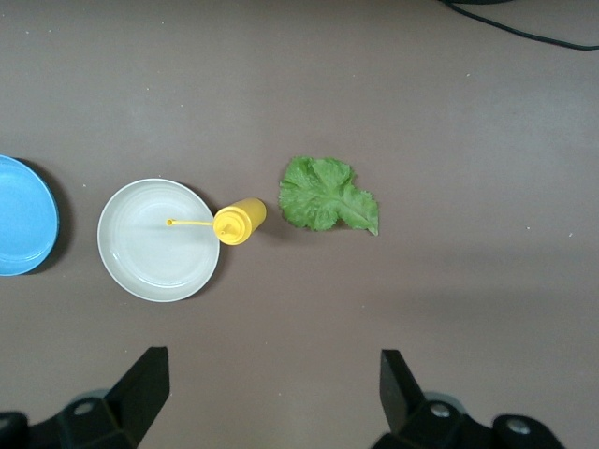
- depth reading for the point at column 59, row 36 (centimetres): 55
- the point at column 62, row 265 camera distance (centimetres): 61
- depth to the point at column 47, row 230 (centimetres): 58
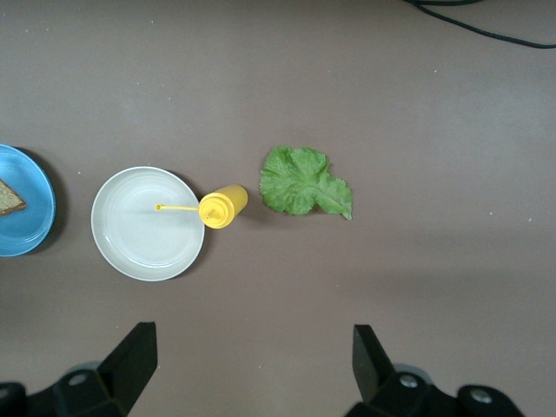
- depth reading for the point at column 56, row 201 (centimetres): 59
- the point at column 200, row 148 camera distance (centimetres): 57
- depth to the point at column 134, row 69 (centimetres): 55
